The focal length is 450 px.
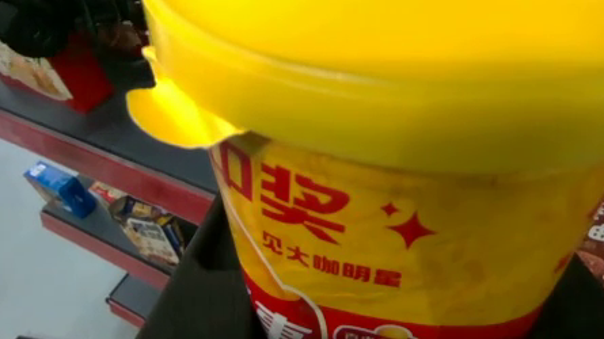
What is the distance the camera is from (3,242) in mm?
1674

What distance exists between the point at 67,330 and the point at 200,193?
1.190 metres

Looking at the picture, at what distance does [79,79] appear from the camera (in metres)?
0.599

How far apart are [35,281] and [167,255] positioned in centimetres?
94.6

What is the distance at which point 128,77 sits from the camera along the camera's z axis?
65.3 cm

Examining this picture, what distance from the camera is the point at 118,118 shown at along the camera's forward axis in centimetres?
60.4

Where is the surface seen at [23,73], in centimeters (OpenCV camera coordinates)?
(-37.9, -13.2, 62.7)

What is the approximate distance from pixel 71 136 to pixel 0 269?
129.9 cm

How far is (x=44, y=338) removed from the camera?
4.668 ft

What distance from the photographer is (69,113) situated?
2.075 feet

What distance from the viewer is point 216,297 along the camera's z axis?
81mm

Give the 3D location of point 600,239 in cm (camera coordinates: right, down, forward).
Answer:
(17.5, 4.1, 24.8)

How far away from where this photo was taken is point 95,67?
1.995 ft

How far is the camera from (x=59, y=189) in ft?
2.987

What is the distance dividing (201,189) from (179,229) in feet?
1.102

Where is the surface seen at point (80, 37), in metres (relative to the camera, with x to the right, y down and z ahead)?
(-0.280, -0.169, 0.575)
